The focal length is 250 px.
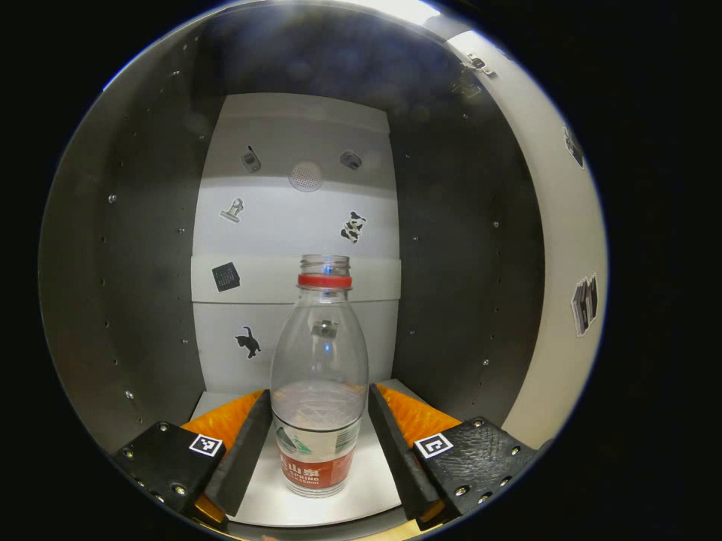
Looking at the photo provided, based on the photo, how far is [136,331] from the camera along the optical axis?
0.437 feet

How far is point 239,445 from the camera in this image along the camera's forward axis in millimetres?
68

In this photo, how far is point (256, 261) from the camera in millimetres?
330

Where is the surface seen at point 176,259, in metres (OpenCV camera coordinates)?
(-0.231, -0.017, 0.236)

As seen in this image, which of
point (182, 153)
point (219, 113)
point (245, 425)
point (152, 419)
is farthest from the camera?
point (219, 113)

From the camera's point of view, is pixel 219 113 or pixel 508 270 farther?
pixel 219 113

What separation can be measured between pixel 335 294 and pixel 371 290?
0.919ft

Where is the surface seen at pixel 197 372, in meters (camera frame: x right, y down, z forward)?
(-0.245, 0.182, 0.273)

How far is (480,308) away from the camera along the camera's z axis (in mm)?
251

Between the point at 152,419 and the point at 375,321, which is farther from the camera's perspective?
the point at 375,321

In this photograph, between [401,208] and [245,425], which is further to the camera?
[401,208]

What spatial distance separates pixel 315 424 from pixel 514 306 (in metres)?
0.21

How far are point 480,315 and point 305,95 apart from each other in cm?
53.6

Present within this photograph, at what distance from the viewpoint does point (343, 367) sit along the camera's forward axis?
0.377ft

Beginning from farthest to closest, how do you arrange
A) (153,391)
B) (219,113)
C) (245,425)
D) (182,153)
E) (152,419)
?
(219,113) → (182,153) → (153,391) → (152,419) → (245,425)

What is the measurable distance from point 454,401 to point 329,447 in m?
0.23

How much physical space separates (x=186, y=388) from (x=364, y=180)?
1.559 ft

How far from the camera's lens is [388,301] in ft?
1.37

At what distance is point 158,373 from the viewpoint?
15.7cm

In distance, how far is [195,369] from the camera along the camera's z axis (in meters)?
0.27

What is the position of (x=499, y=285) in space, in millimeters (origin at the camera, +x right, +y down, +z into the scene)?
(151, 17, 225)

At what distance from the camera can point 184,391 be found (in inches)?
8.35

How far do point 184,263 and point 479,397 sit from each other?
0.43 meters
